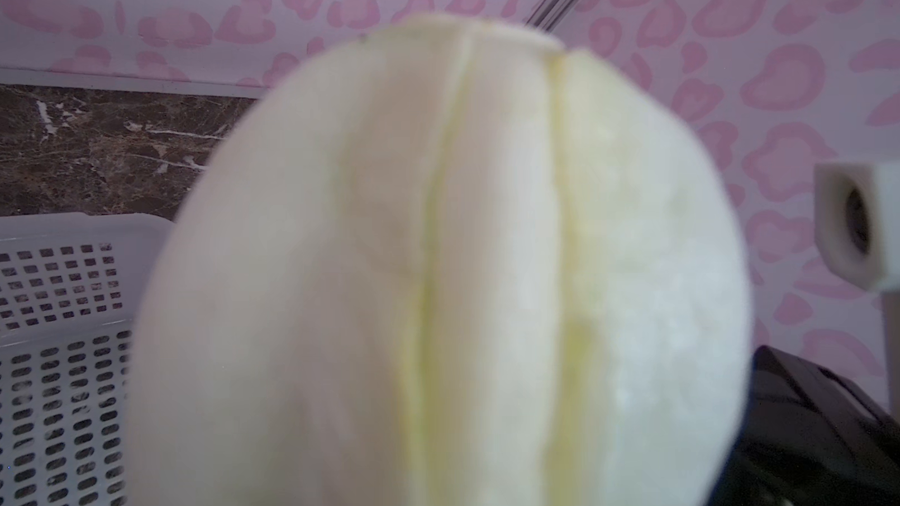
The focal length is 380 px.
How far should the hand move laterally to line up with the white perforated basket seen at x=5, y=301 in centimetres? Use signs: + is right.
-27.0
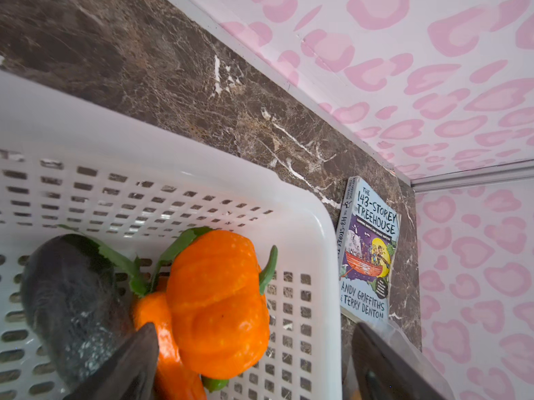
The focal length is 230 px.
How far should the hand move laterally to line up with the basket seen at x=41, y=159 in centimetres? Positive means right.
-7.2
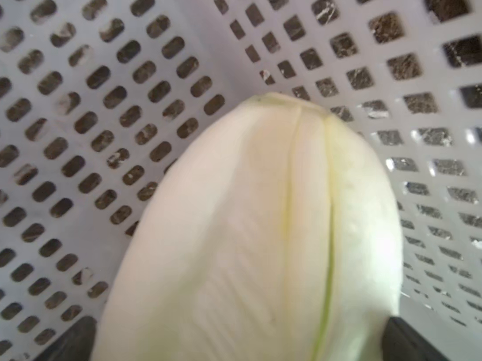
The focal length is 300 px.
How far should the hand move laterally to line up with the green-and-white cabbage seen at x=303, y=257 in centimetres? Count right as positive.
1.7
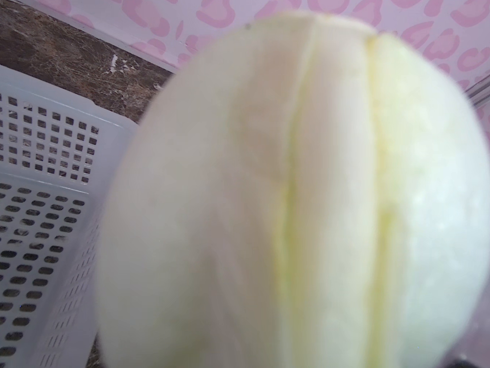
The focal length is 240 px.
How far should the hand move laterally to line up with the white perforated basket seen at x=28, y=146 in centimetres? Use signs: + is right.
-23.7
